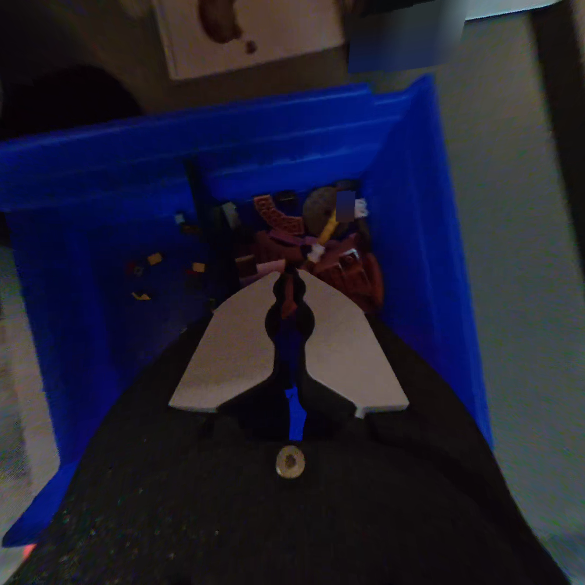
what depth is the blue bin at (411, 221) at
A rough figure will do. 17 centimetres
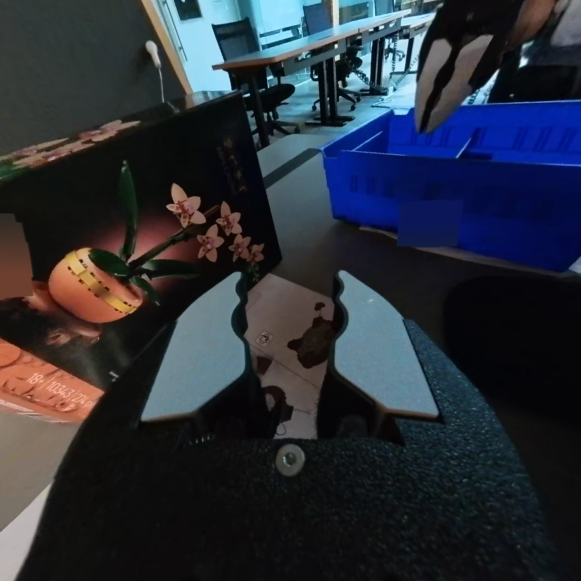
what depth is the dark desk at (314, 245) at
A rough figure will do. 35 centimetres
